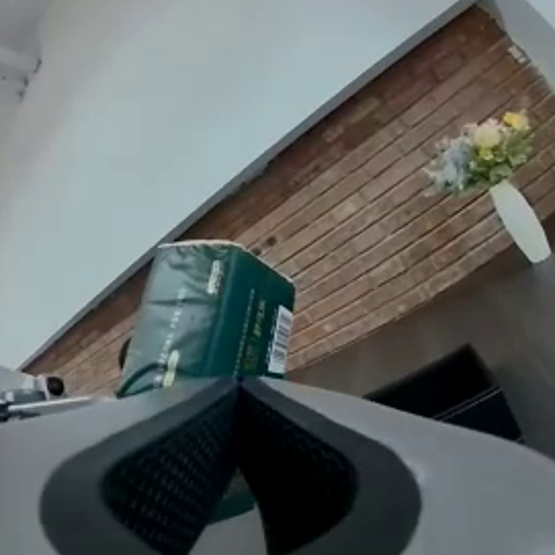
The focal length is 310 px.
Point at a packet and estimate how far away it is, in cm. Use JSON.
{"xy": [222, 308], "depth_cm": 15.8}
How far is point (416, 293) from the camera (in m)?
0.891
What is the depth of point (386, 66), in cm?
82.2
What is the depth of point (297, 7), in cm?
86.3
